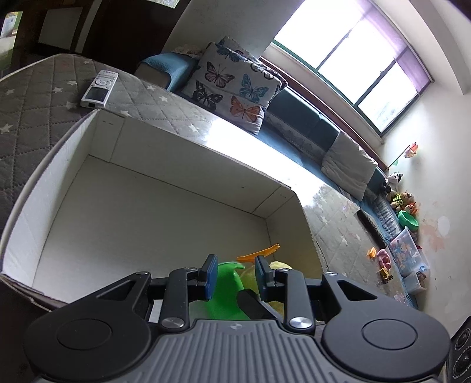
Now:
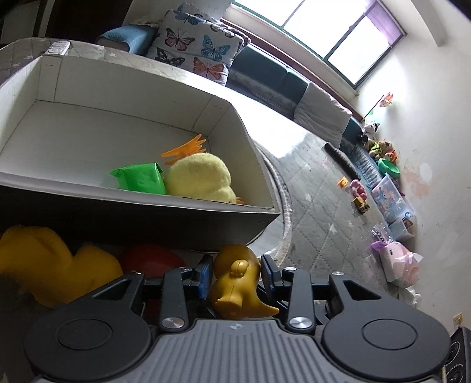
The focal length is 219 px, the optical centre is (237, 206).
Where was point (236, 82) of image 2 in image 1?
[269, 125]
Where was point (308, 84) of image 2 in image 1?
[339, 132]
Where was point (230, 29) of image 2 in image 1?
[268, 69]
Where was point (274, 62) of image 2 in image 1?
[308, 107]
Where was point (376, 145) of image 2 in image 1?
[398, 196]
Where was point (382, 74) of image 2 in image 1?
[409, 122]
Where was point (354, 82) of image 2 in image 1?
[381, 130]
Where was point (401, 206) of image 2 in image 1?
[417, 260]
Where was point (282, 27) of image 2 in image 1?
[316, 70]
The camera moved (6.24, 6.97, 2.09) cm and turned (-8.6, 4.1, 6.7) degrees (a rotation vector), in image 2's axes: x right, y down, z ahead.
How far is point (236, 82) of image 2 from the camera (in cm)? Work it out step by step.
Same point in image 1: (269, 125)
Lens distortion: too large to triangulate
Estimated depth ≈ 159.4 cm
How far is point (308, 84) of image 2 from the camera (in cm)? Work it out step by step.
Same point in image 1: (339, 132)
Lens distortion: too large to triangulate
Estimated depth ≈ 168.3 cm
